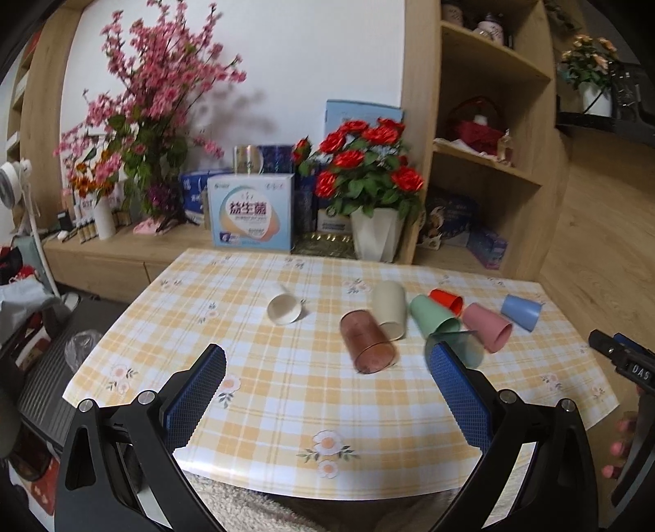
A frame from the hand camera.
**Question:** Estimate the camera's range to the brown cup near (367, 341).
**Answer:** 35.5 centimetres

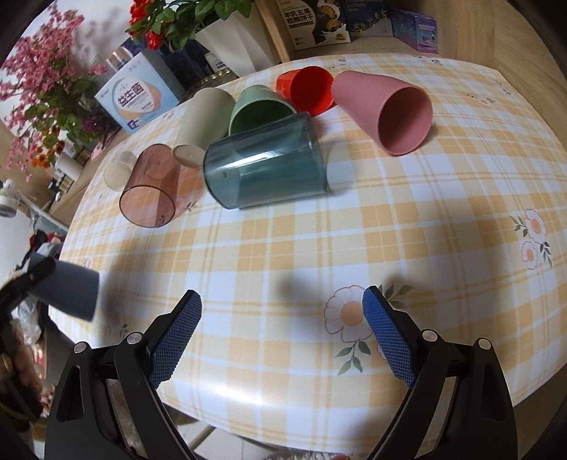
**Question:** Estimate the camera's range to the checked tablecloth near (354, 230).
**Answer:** 16.4 centimetres

